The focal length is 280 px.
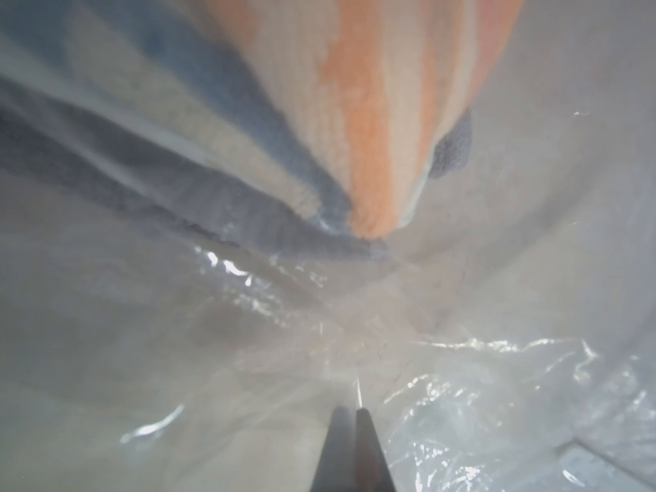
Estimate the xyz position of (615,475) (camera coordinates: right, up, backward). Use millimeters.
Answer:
(199, -149, -177)

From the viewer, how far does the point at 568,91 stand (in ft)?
0.507

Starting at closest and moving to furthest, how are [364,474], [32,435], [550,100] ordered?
1. [364,474]
2. [32,435]
3. [550,100]

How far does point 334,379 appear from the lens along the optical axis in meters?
0.140

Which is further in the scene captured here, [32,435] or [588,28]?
[588,28]

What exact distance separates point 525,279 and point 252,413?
16.3 centimetres

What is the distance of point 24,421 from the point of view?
0.388 ft

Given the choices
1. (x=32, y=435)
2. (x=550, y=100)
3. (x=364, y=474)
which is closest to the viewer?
(x=364, y=474)

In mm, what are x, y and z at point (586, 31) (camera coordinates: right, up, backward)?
(149, 116, -155)

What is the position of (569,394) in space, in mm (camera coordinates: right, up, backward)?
(154, -88, -166)

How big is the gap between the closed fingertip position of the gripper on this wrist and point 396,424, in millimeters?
74

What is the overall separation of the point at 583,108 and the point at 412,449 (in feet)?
0.687

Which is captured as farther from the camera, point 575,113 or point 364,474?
point 575,113

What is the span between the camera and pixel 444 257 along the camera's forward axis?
145 mm

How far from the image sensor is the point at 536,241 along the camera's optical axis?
154mm

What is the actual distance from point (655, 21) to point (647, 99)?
4.4cm

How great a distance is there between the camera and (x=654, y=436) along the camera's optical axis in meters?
0.181

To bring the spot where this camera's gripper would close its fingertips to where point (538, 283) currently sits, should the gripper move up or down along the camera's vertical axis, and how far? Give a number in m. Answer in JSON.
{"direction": "up", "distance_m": 0.032}

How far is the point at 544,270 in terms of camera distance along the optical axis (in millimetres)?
156

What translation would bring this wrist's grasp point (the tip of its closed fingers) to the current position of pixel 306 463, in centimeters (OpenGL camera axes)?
(-1.5, -5.2, -4.6)

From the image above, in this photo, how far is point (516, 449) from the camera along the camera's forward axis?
161mm

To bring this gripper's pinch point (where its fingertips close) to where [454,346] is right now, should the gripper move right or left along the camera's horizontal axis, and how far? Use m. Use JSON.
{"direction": "right", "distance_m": 0.067}

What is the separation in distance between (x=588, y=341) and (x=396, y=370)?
13.0cm

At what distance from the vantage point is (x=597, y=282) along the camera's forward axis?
163 millimetres

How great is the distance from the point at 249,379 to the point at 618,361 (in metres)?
0.233
